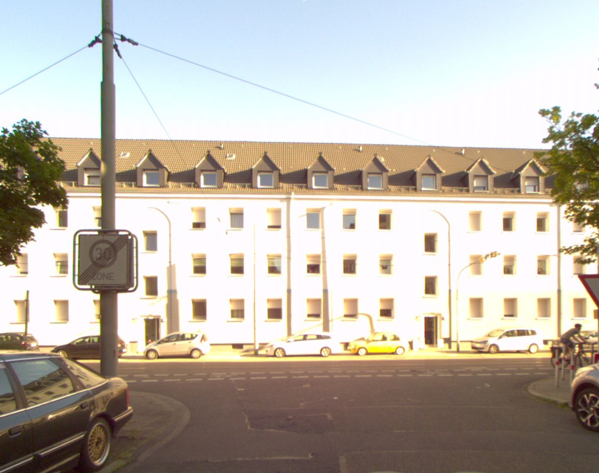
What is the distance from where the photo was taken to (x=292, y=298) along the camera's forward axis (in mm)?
28536

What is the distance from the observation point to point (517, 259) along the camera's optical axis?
30.2m

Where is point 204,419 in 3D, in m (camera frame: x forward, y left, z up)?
(7.61, 1.85, -3.49)

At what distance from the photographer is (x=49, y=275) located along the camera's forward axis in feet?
92.6

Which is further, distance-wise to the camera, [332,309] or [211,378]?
[332,309]

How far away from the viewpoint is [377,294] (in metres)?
28.9

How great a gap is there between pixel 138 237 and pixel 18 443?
27.0 metres

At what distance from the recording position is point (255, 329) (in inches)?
1103

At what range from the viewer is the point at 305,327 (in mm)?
28157

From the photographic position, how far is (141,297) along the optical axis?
1112 inches

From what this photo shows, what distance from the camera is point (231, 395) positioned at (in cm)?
1042

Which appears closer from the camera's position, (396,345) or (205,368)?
(205,368)

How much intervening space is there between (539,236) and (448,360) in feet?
48.9

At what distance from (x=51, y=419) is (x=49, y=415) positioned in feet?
0.21

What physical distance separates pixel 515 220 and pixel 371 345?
14.8 meters

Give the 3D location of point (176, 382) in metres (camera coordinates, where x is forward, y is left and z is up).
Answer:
(13.07, 4.00, -4.69)

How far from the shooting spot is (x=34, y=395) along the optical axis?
3988 millimetres

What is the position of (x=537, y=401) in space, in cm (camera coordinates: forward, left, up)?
(897, -549, -376)

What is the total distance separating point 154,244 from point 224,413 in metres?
25.6

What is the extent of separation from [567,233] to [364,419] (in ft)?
97.5

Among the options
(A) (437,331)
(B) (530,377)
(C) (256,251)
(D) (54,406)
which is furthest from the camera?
(A) (437,331)

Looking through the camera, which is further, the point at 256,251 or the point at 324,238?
the point at 324,238

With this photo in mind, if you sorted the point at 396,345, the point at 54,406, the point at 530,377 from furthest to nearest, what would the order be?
1. the point at 396,345
2. the point at 530,377
3. the point at 54,406
